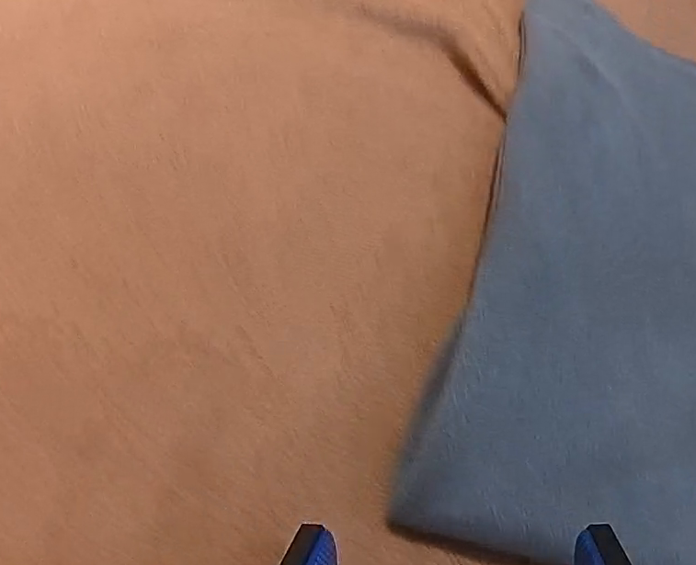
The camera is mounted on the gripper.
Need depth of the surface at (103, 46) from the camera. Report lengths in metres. 0.178
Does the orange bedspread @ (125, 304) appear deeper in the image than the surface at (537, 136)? No
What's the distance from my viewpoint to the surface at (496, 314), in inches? 6.3
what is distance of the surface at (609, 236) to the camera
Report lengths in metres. 0.193
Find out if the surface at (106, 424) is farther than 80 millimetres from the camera Yes
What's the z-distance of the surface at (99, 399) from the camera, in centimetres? 12.2
